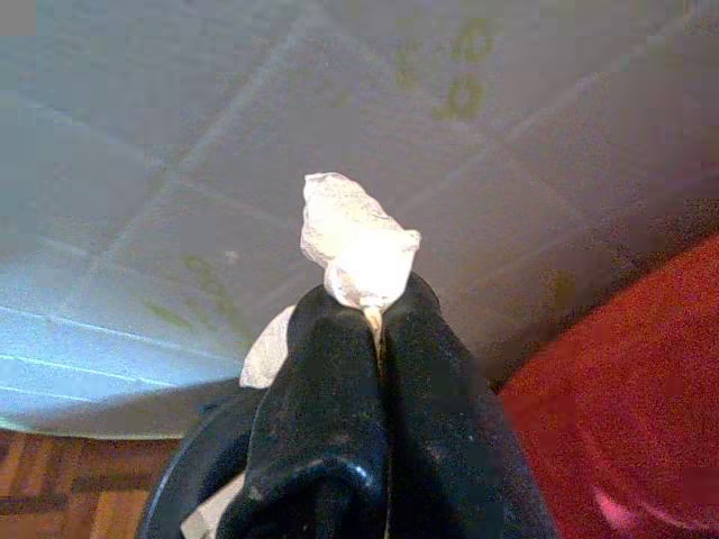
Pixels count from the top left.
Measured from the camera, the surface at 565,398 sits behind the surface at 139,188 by 6cm.
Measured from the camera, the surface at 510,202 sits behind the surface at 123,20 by 10cm.
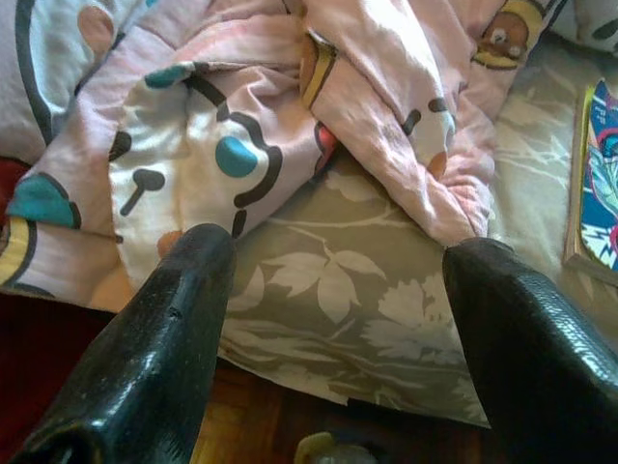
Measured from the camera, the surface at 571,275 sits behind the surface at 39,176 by 4cm.
